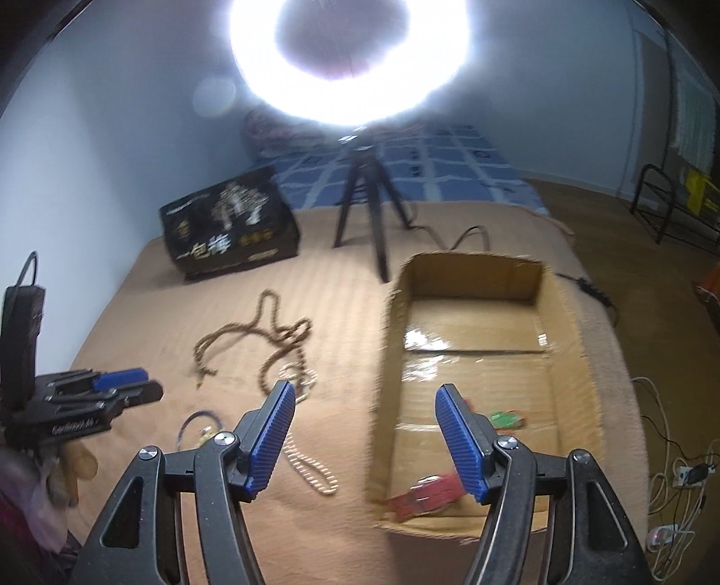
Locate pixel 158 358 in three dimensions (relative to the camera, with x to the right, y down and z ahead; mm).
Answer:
(-312, 70, 338)

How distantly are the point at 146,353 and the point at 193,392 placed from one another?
0.15 m

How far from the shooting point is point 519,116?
1.08 m

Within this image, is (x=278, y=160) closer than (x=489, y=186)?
No

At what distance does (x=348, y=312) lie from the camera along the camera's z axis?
0.34 meters

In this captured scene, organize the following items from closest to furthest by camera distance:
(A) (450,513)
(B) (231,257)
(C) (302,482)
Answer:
(A) (450,513)
(C) (302,482)
(B) (231,257)

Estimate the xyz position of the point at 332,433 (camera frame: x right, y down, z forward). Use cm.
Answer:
(-2.7, 11.4, 24.2)

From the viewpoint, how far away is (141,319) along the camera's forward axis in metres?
0.41

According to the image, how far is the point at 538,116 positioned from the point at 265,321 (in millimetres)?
1744

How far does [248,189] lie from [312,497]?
0.42 m

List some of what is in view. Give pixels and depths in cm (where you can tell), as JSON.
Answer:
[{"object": "blue checked sheet", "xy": [431, 166], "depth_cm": 69.6}, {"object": "bed", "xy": [134, 315], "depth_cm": 42.1}, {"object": "ring light", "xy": [351, 59]}, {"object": "tripod", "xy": [373, 200], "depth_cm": 33.7}]

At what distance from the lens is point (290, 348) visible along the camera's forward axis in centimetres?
31.7

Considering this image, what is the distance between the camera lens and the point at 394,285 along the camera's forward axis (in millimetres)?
269

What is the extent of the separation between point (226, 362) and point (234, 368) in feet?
0.06

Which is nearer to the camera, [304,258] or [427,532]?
[427,532]

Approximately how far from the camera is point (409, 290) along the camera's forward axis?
1.034 ft

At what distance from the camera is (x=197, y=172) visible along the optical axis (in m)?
0.75

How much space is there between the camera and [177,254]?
16.03 inches
